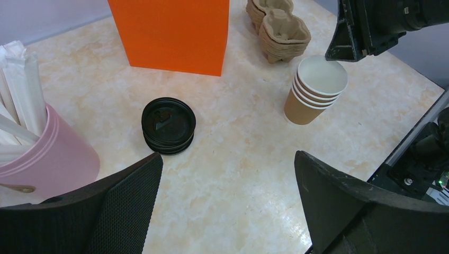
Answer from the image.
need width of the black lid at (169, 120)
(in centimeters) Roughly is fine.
My estimate is 9 centimeters.
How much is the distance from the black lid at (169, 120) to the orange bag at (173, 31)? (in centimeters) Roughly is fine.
That's roughly 17 centimeters.
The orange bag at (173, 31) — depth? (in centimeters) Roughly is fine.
That's 43 centimeters.
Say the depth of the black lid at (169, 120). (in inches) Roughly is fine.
About 16 inches.
